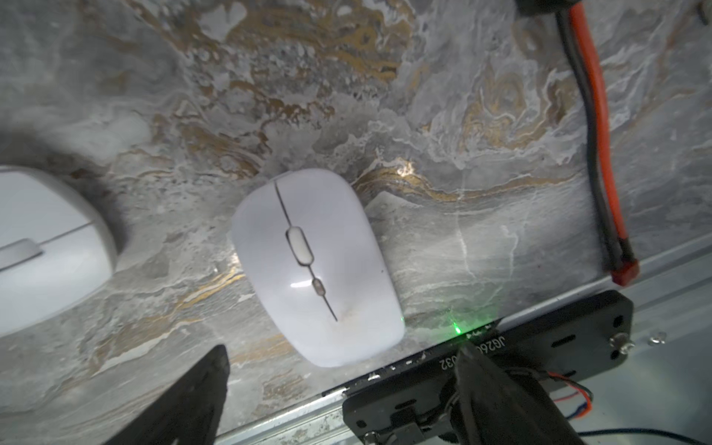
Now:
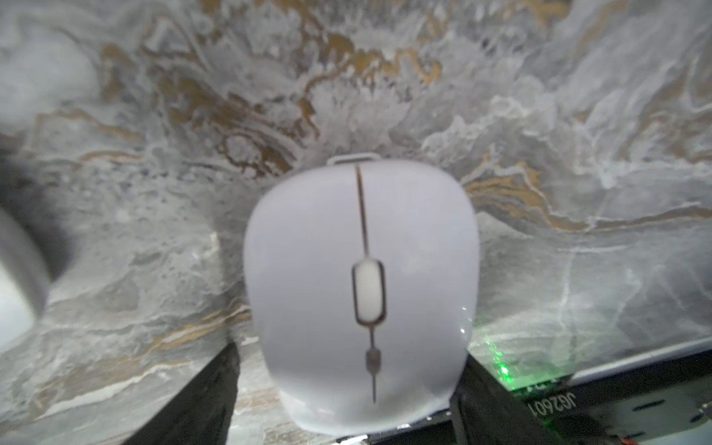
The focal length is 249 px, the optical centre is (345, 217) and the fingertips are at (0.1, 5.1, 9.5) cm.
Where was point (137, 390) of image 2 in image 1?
[165, 345]
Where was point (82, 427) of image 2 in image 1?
[124, 383]
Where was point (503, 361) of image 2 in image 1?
[437, 309]
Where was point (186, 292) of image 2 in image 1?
[199, 260]
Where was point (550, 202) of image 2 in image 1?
[427, 181]
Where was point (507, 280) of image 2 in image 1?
[416, 239]
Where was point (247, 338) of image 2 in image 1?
[241, 295]
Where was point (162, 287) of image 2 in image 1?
[183, 257]
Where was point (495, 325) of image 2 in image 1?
[420, 276]
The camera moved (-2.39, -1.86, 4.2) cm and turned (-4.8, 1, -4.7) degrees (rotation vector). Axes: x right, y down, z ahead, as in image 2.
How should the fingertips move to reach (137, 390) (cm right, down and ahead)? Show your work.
Match in image 1: (165, 345)
Lens distortion: small
Corrected for the turn = (165, 345) rotated by (4.8, -1, 4.7) degrees = (156, 306)
Parallax in y = 306 - 390 = -84 px
Pixels from centre = 306 - 217 = 89 px
Depth = (focal length * move down - pixels from centre * move ahead) / parallax = (249 * (-1.86) - 89 * 4.2) / (-84) = (-463.14 - 373.8) / (-84) = -836.94 / (-84) = 10.0 cm
Right of the camera: about -8.3 cm
Down from the camera: about 6.5 cm
From the fingertips = (right, down, depth) - fingertips = (-8.3, 6.5, 10.0) - (0.1, 5.1, 9.5) = (-8.4, 1.4, 0.5) cm
Between the fingers? no
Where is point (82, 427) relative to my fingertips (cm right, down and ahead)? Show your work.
Match in image 1: (124, 383)
Lens distortion: small
Corrected for the turn = (124, 383) rotated by (4.8, -1, 4.7) degrees = (115, 339)
Parallax in y = 339 - 427 = -88 px
Pixels from centre = 339 - 217 = 122 px
Depth = (focal length * move down - pixels from centre * move ahead) / parallax = (249 * (-1.86) - 122 * 4.2) / (-88) = (-463.14 - 512.4) / (-88) = -975.54 / (-88) = 11.1 cm
Right of the camera: about -11.7 cm
Down from the camera: about 8.8 cm
From the fingertips = (right, down, depth) - fingertips = (-11.7, 8.8, 11.1) - (0.1, 5.1, 9.5) = (-11.8, 3.7, 1.6) cm
Between the fingers? no
